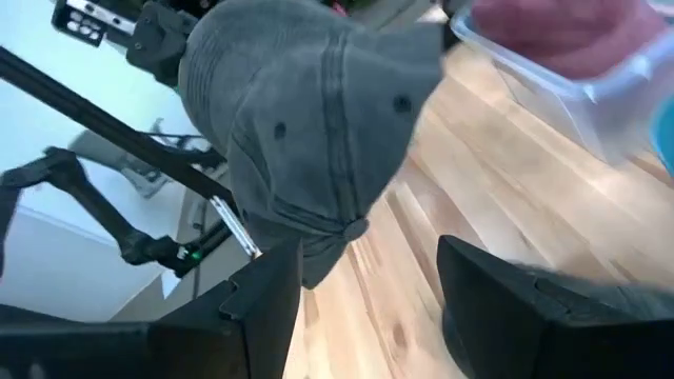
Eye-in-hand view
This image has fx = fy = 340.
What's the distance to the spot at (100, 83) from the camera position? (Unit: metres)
2.464 metres
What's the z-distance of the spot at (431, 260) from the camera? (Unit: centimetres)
46.2 centimetres
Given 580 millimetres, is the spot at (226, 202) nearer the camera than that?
No
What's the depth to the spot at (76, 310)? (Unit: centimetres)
279.5 centimetres
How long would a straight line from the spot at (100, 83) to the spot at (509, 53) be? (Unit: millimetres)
2939 millimetres
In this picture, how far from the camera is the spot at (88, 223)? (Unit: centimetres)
261.7 centimetres
